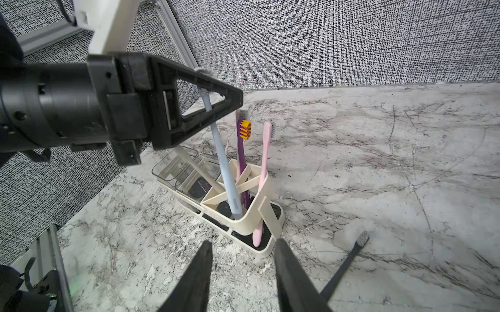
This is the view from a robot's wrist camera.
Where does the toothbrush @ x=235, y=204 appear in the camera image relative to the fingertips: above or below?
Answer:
above
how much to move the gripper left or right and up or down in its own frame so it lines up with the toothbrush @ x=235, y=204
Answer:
1.1 centimeters left, 5.0 centimeters down
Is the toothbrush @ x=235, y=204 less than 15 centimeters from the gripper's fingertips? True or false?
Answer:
true
